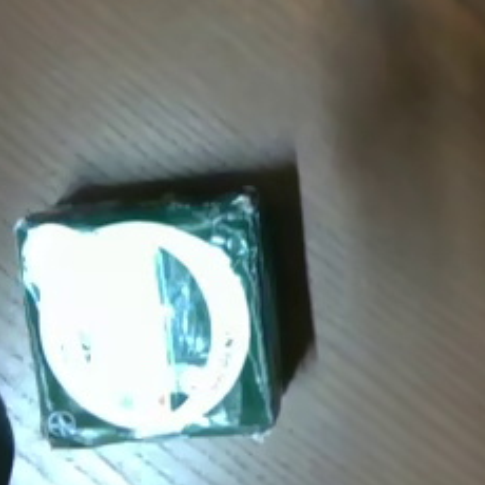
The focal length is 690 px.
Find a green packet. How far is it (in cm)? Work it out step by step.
Location: (144, 273)
Edges: (31, 331), (272, 309)
Size in the image = sqrt((272 - 31)**2 + (331 - 309)**2) = 242 px
True size ~ 6.3 cm
Depth = focal length * true size / size in the image = 690 * 6.3 / 242 = 18.0 cm
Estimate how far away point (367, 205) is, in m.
0.195
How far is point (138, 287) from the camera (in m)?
0.175
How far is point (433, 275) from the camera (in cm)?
19.6
